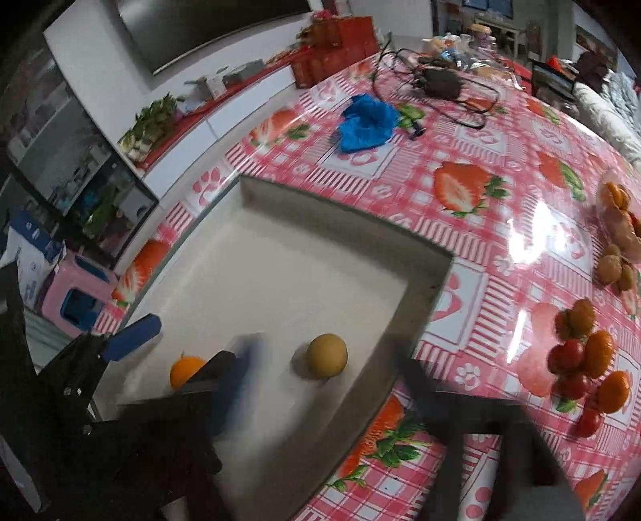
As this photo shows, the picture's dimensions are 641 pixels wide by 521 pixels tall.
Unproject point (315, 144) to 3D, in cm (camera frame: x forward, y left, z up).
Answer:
(27.6, 0.9, 16.0)

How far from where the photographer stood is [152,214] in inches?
46.49

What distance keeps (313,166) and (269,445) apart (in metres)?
0.263

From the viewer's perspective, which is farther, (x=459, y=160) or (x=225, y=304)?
(x=459, y=160)

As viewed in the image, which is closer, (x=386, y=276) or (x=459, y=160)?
(x=386, y=276)

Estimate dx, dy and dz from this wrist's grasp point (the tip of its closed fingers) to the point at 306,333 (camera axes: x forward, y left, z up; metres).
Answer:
(0.038, 0.012, -0.005)

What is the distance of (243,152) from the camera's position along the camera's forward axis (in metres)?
0.259

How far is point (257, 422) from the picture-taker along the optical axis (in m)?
0.143

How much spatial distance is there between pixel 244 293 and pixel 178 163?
1449 mm

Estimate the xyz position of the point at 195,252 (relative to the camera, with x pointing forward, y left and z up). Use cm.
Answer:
(21.9, 12.5, 2.1)

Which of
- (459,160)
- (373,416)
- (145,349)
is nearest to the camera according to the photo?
(373,416)

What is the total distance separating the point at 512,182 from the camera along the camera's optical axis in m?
0.192

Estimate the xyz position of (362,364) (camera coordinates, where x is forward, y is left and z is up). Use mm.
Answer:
(150, -25, -58)

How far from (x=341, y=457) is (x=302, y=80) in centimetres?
229.9

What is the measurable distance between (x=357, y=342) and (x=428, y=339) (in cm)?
4.8

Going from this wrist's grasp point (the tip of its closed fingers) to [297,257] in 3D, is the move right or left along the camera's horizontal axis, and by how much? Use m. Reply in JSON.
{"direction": "left", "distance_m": 0.021}

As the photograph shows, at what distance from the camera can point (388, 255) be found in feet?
0.577

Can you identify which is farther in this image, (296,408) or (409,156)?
(409,156)

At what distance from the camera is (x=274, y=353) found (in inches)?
6.48

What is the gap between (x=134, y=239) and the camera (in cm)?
112.2

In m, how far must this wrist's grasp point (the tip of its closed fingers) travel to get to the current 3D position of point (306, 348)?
0.038

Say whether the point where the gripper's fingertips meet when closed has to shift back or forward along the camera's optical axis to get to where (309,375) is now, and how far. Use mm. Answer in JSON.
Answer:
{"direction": "forward", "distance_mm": 24}

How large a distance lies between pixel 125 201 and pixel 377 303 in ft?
4.850

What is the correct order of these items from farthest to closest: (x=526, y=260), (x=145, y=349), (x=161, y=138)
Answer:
(x=161, y=138) → (x=145, y=349) → (x=526, y=260)

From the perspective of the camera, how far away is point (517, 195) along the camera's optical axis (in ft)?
0.604

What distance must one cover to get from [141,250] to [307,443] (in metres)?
0.232

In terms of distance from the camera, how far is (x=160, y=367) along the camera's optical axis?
0.174m
